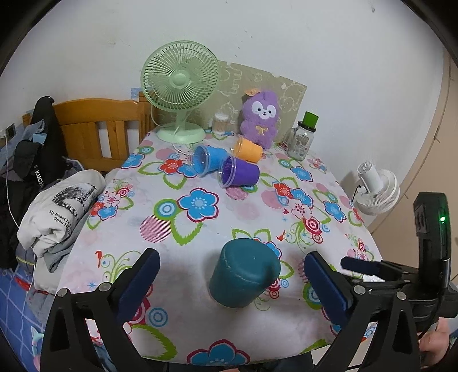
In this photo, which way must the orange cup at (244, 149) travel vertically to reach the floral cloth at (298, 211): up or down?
Down
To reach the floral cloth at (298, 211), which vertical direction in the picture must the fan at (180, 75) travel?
Down
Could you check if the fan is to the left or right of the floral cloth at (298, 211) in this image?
Left
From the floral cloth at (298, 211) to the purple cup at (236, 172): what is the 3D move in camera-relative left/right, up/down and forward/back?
Left 151 millimetres, up 86 millimetres and back 34 millimetres
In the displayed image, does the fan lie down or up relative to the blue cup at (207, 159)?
Up
